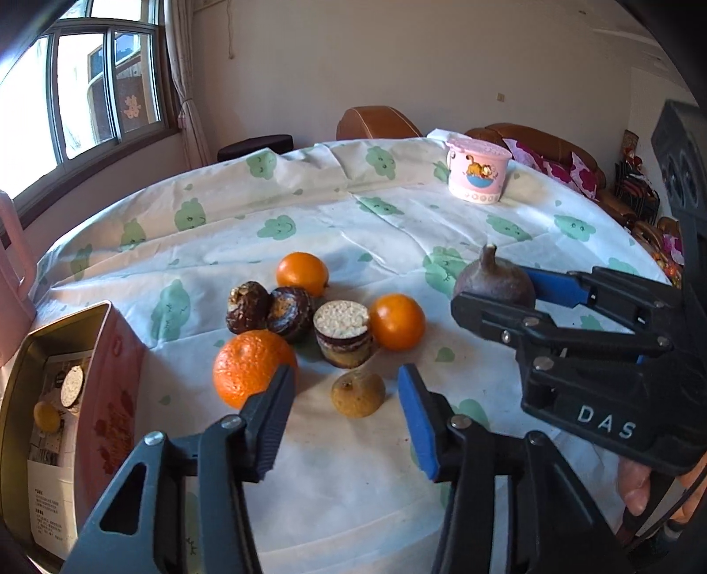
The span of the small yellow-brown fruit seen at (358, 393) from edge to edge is 2.8cm.
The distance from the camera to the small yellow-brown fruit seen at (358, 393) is 12.5cm.
